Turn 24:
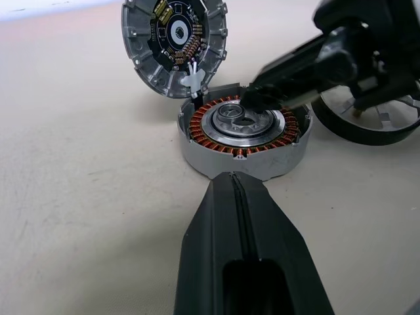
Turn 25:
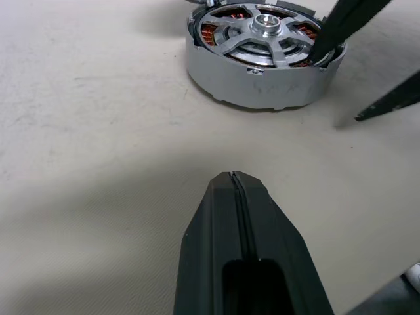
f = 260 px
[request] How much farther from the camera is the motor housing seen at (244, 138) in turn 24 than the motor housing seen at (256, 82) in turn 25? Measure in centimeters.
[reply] 4.2
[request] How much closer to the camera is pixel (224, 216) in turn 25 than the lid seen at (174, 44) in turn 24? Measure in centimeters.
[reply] 11.9
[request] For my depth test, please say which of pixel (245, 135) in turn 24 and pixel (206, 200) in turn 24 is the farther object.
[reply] pixel (245, 135) in turn 24
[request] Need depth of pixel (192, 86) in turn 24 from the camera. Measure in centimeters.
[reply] 20.1
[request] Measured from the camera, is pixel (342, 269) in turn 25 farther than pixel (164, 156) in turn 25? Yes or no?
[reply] no
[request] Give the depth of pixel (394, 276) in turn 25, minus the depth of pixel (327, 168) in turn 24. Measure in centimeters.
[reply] -8.2
